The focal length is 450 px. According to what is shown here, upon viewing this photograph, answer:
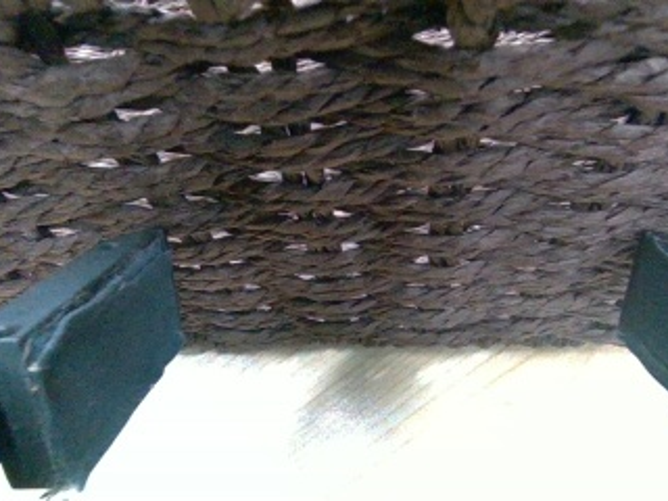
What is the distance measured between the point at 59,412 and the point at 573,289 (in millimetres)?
104

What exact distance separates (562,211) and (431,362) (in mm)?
71

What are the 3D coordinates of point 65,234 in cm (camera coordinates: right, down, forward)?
(-5.4, -0.3, 9.6)

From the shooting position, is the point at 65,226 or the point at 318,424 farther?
the point at 318,424

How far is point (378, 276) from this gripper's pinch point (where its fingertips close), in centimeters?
0.9

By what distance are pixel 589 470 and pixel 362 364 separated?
7.2cm

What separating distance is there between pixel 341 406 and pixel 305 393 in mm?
12

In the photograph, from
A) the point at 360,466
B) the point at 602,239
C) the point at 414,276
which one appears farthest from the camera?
the point at 360,466

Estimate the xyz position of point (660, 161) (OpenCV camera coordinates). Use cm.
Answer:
(5.5, -1.5, 7.2)

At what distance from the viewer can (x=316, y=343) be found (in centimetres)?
14.9

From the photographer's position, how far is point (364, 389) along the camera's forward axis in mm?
141

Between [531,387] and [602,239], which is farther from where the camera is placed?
[531,387]

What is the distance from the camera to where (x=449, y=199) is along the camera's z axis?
0.087m

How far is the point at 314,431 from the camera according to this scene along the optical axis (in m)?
0.138

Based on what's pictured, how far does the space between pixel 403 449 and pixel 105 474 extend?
89mm

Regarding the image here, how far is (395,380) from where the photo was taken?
0.463ft

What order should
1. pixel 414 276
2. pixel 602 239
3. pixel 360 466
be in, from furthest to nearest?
1. pixel 360 466
2. pixel 414 276
3. pixel 602 239

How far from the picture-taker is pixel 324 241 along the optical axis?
10.1 centimetres

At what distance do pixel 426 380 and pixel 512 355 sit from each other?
0.094 feet

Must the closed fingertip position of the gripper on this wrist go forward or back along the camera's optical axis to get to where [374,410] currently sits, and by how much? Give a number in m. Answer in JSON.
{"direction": "forward", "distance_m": 0.028}

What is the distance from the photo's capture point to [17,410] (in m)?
0.058

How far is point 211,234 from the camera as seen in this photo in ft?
0.316

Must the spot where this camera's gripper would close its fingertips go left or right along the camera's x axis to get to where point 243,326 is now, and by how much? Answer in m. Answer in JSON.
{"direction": "left", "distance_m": 0.046}

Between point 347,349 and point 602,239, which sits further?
point 347,349

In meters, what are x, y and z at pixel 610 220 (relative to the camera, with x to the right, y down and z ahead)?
(0.048, -0.005, 0.075)

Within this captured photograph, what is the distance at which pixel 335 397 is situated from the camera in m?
0.141

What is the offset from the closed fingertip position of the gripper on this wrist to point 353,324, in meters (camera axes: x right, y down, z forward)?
(-0.013, 0.020, 0.022)
